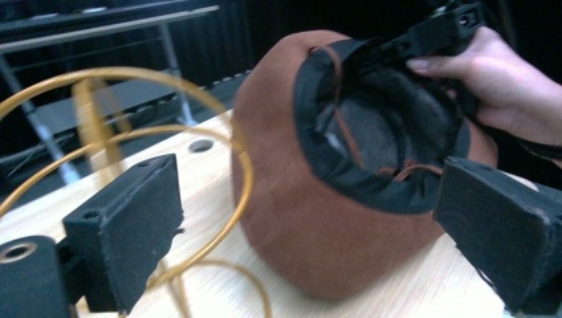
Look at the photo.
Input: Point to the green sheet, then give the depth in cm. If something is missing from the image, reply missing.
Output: missing
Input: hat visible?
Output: Yes
